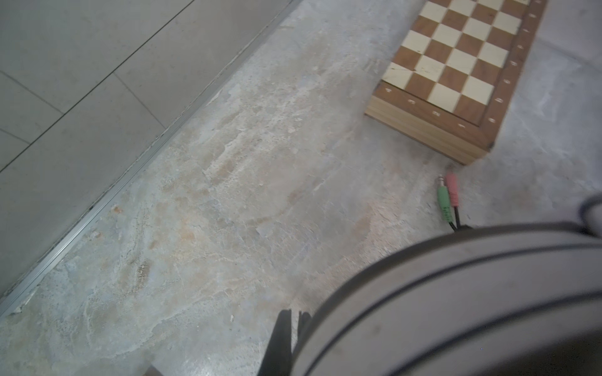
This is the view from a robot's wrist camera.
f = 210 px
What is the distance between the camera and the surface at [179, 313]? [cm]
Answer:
~19.2 cm
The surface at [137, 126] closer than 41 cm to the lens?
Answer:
Yes
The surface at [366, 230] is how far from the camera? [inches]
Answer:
~8.2 in
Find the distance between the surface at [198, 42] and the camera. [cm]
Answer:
~27.3 cm
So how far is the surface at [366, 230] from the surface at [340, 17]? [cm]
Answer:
~27.4 cm
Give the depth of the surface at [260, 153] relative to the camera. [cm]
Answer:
~23.4 cm
